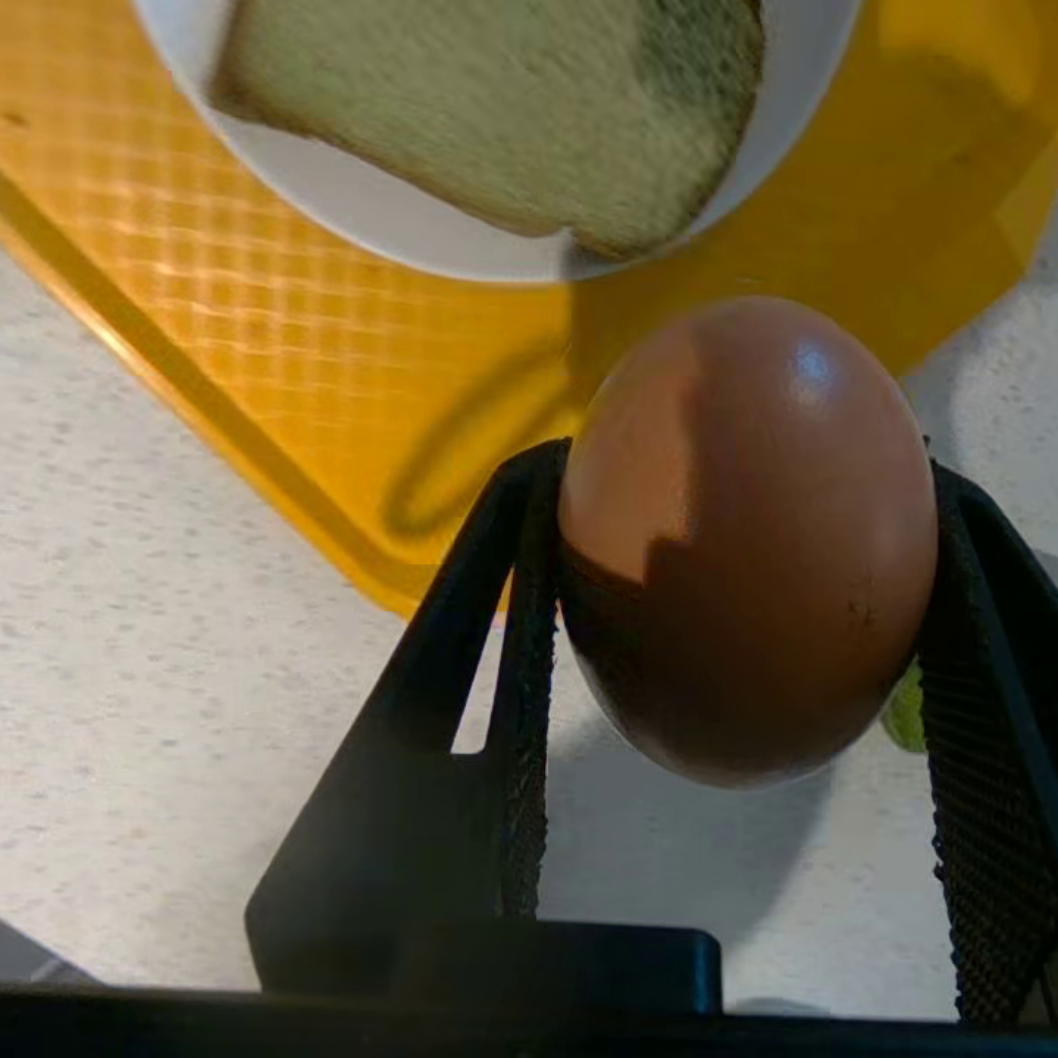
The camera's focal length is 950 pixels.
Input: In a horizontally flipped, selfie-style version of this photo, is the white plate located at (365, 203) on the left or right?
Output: right
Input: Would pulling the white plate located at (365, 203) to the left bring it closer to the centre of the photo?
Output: no
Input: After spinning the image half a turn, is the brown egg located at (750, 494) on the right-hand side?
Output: no
